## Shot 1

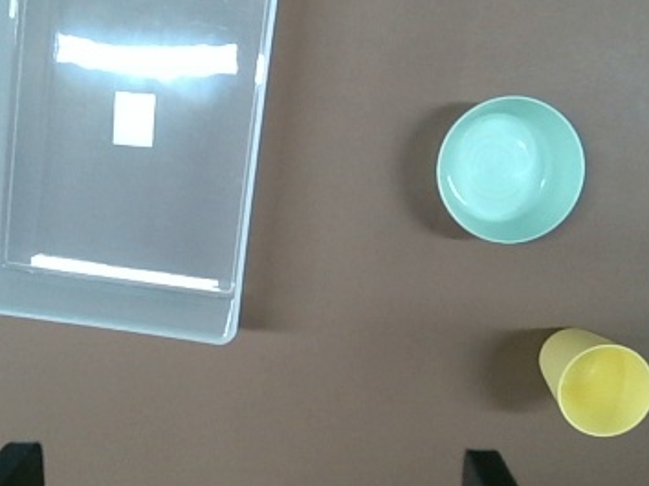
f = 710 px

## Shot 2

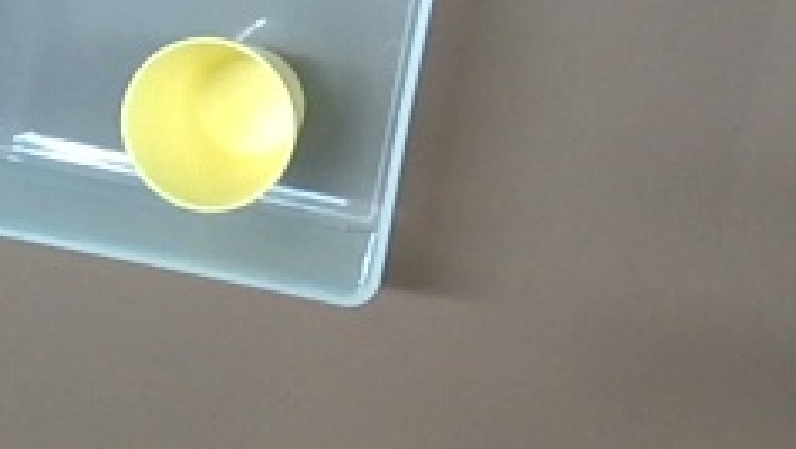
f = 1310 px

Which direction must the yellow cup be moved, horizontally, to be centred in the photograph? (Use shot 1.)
Left.
